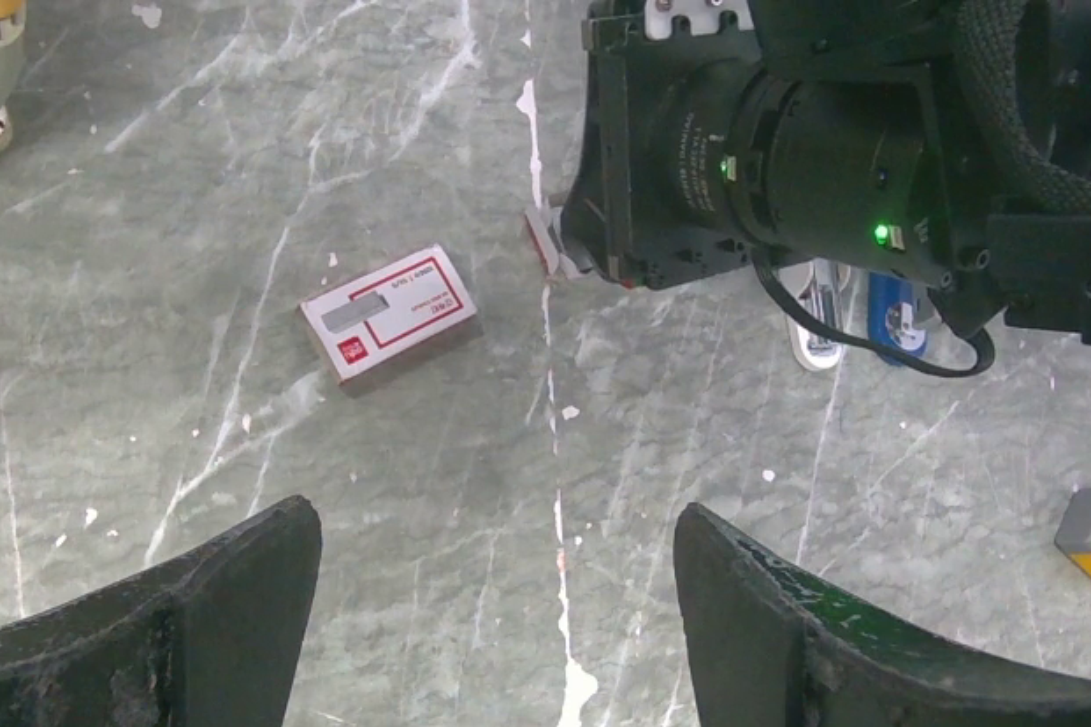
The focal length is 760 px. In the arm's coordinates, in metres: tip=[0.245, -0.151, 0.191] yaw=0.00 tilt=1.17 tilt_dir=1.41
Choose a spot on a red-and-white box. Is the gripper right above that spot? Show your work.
Red-and-white box: at (404, 302)
Spot straight below the gripper: (361, 570)
Error right in the picture ≈ 0.009 m
Error up in the picture ≈ 0.113 m
Picture right, in the arm's axes = (cos(yaw), sin(yaw)) = (cos(0.00), sin(0.00)) = (1.000, 0.000)
Picture up, in the arm's axes = (-sin(yaw), cos(yaw)) = (0.000, 1.000)
Move = error right · picture right + error up · picture up = 0.009 · (1.000, 0.000) + 0.113 · (0.000, 1.000) = (0.009, 0.113) m
New position = tip + move = (0.245, -0.151) + (0.009, 0.113) = (0.254, -0.038) m
Length of the move = √(0.009² + 0.113²) = 0.113 m
Lined up (within 0.02 m)? 0.113 ≥ 0.02, so no
